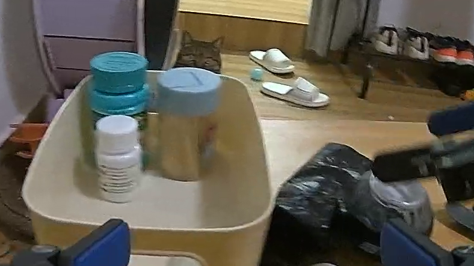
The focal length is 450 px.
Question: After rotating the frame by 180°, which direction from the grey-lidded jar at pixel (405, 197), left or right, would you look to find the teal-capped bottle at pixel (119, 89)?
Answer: right

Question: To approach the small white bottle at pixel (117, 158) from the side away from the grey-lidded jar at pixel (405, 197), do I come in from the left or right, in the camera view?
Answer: left

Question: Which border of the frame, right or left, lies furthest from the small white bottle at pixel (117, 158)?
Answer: right

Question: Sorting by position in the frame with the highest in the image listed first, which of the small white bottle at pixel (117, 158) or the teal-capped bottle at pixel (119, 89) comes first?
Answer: the teal-capped bottle

